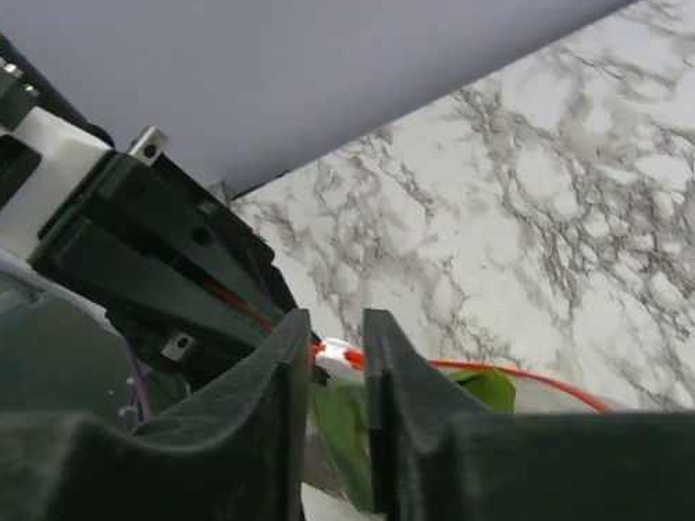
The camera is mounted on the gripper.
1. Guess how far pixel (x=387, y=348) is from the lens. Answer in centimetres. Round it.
I'd say 11 centimetres.
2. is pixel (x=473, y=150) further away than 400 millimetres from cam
Yes.
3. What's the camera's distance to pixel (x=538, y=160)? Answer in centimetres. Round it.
Pixel (x=538, y=160) sits about 60 centimetres away.
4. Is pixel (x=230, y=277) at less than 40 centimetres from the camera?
Yes.
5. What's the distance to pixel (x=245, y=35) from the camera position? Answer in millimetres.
About 635 millimetres from the camera.
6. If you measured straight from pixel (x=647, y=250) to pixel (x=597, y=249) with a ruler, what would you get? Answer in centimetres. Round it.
I get 4 centimetres.
